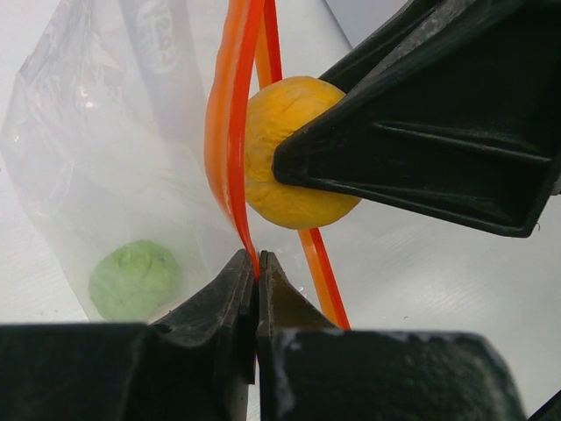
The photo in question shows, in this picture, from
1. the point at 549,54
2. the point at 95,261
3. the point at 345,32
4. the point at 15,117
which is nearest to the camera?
the point at 549,54

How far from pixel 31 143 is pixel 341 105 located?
35.6 centimetres

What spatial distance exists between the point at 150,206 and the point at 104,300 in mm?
93

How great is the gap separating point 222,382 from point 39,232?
1.146 feet

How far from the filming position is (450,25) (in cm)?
10.7

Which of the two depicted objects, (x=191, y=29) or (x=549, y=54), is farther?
(x=191, y=29)

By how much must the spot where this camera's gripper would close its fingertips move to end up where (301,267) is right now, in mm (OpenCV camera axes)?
(29, 38, 229)

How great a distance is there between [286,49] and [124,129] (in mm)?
216

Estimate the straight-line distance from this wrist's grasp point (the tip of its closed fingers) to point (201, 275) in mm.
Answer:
217

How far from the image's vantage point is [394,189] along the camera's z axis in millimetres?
131

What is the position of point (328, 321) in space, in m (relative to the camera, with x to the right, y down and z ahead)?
(0.010, 0.023, 0.080)

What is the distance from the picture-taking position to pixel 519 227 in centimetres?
11.7

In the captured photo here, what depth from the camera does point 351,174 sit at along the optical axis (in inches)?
5.17

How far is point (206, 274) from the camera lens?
0.352 metres

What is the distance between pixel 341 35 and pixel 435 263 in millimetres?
298

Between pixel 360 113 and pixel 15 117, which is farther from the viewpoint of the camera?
pixel 15 117

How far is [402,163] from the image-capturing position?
12.6 cm

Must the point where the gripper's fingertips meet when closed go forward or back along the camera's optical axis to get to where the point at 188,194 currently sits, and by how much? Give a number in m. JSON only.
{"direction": "forward", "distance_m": 0.215}

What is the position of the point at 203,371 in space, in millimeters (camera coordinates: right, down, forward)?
(-10, 20, 47)

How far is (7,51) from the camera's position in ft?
1.273

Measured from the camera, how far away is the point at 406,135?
120mm

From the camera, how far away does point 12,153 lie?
1.175ft

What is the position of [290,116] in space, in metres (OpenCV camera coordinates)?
(0.004, -0.034, 0.138)

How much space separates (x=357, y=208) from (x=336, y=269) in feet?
0.237

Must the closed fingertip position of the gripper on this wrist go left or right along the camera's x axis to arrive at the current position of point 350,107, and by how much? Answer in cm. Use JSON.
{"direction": "right", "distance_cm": 3.0}

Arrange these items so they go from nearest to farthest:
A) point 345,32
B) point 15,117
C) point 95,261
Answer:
point 95,261
point 15,117
point 345,32

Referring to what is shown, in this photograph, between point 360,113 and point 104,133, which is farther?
point 104,133
